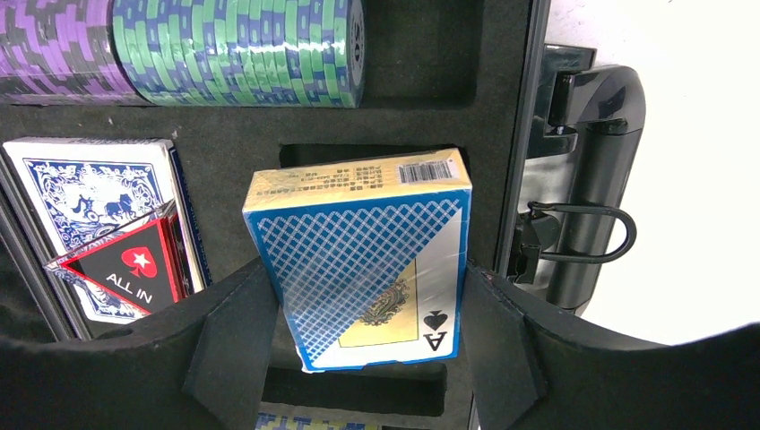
Distance between end-effector fingertips and the red-black triangle?
(A) 195 millimeters
(B) 98 millimeters

B

